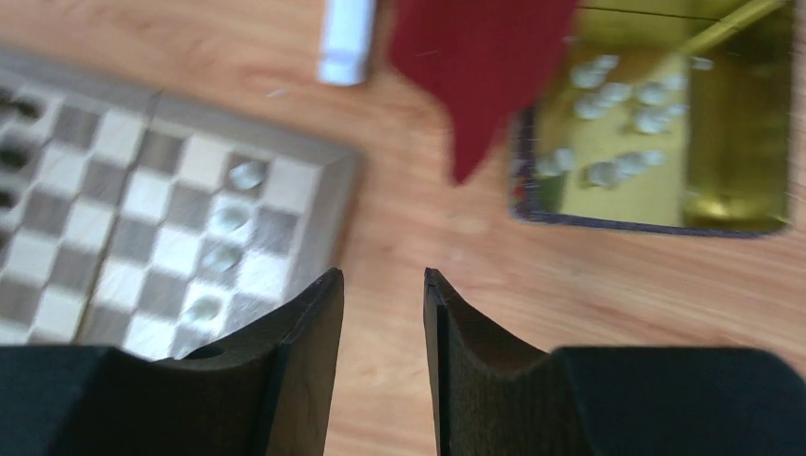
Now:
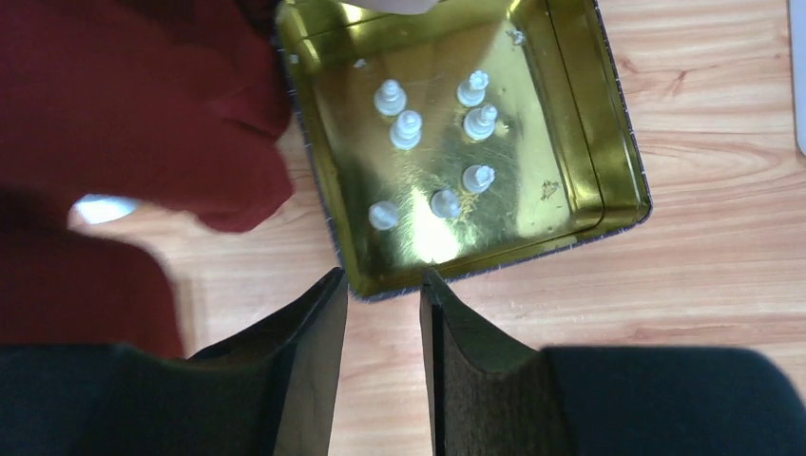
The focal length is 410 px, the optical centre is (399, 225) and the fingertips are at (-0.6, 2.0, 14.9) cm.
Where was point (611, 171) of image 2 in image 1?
[749, 198]
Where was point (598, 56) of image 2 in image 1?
[771, 105]
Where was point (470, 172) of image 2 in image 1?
[630, 156]
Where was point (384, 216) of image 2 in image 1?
[565, 159]
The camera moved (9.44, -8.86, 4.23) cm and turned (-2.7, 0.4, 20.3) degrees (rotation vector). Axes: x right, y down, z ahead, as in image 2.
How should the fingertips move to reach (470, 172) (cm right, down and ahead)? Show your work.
In image 1: (630, 156)
Lens distortion: small
Without the rotation = (630, 156) rotated by (2.7, -0.4, -20.3) degrees = (587, 60)
Parallax in x = 587 - 470 = 117 px
Pixels from centre = 587 - 399 = 188 px
Depth = (focal length * move right - pixels from centre * move ahead) / parallax = (410 * 9.44 - 188 * 4.23) / 117 = (3870.4 - 795.24) / 117 = 3075.16 / 117 = 26.3 cm
Right of the camera = (x - centre x) * depth / focal length = (470 - 399) * 26.3 / 410 = 4.6 cm
Down from the camera = (y - centre y) * depth / focal length = (172 - 225) * 26.3 / 410 = -3.4 cm
Offset = (right, down, depth) - fingertips = (4.6, -3.4, 26.3) - (-0.6, 2.0, 14.9) = (5.2, -5.4, 11.4) cm
Between the fingers? no
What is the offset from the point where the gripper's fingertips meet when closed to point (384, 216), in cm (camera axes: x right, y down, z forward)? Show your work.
In image 1: (565, 159)
Lens distortion: small
Without the rotation = (565, 159) rotated by (2.7, -0.4, -20.3) degrees = (527, 86)
Parallax in x = 527 - 384 = 143 px
Pixels from centre = 527 - 399 = 128 px
Depth = (focal length * move right - pixels from centre * move ahead) / parallax = (410 * 9.44 - 128 * 4.23) / 143 = (3870.4 - 541.44) / 143 = 3328.96 / 143 = 23.3 cm
Right of the camera = (x - centre x) * depth / focal length = (384 - 399) * 23.3 / 410 = -0.9 cm
Down from the camera = (y - centre y) * depth / focal length = (216 - 225) * 23.3 / 410 = -0.5 cm
Offset = (right, down, depth) - fingertips = (-0.9, -0.5, 23.3) - (-0.6, 2.0, 14.9) = (-0.3, -2.5, 8.4) cm
Between the fingers? no
